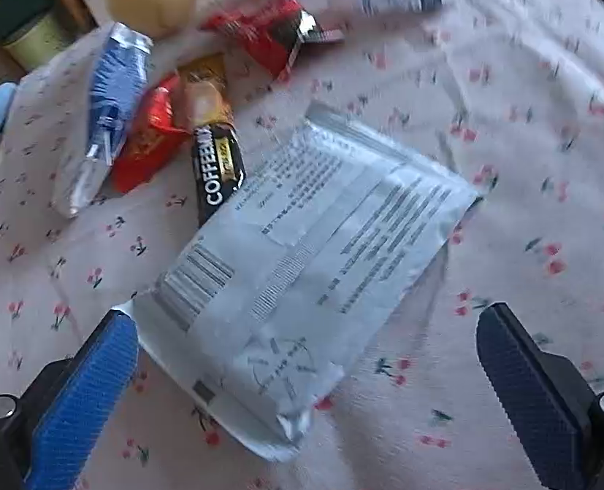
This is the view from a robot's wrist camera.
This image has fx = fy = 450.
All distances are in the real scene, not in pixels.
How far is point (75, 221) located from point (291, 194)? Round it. 15 cm
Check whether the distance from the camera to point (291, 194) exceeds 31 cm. no
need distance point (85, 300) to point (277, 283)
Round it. 12 cm
